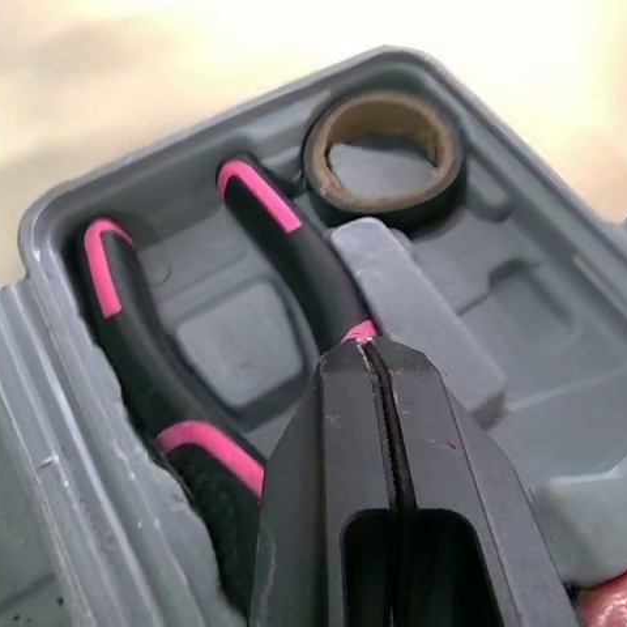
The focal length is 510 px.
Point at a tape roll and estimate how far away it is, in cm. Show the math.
Location: (376, 114)
Endpoints: (303, 161), (464, 161)
Size in the image = 464 − 303 = 161 px
Actual size ≈ 4.1 cm
Distance from the camera = focal length × actual size / size in the image = 510 × 4.1 / 161 = 13.0 cm
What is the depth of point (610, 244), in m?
0.116
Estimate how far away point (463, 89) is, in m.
0.135
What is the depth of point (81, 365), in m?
0.105
